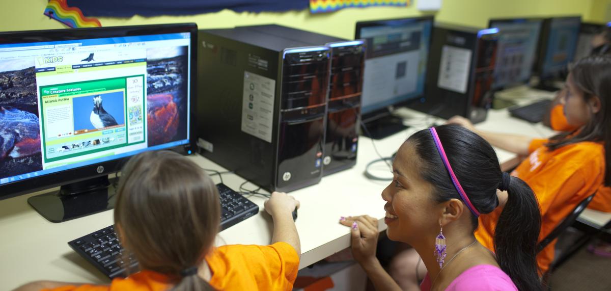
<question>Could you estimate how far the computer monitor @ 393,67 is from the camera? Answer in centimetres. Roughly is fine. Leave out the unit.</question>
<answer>236</answer>
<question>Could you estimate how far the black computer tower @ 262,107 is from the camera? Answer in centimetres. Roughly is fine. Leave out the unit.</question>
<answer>182</answer>
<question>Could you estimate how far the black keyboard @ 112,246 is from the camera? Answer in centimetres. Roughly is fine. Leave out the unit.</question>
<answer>155</answer>
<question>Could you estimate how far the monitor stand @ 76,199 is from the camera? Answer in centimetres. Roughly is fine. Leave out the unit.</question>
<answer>175</answer>
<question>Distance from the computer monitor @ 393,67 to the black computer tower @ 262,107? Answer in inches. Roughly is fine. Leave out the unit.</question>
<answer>26</answer>
